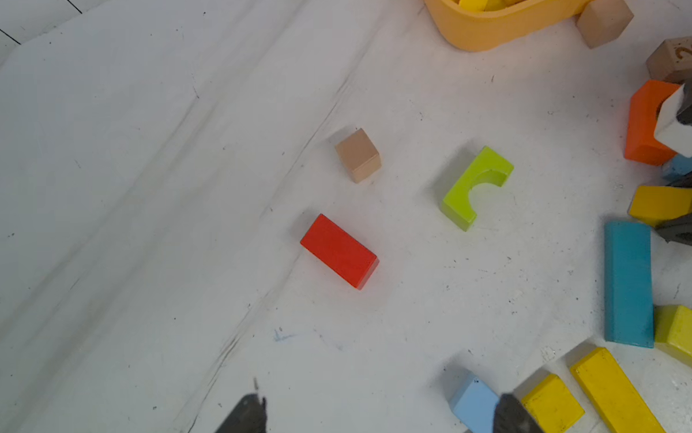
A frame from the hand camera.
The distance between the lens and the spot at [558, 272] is 316 millimetres.
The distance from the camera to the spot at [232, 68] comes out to 399 millimetres.
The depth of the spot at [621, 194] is 322 millimetres.
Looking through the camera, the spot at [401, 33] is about 382 millimetres away.
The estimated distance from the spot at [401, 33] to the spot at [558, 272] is 256 millimetres.
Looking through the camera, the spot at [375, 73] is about 376 millimetres away.
